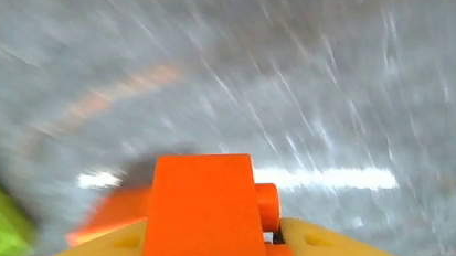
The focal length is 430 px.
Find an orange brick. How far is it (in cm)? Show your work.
Position in the image: (201, 236)
Opposite edges: (142, 251), (265, 251)
Size in pixels = 265 - 142 = 123 px
Physical size ≈ 1.9 cm
Depth = focal length * physical size / size in pixels = 430 * 1.9 / 123 = 6.6 cm
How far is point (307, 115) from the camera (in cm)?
17.1
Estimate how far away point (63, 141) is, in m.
0.19
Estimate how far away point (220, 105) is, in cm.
17.5
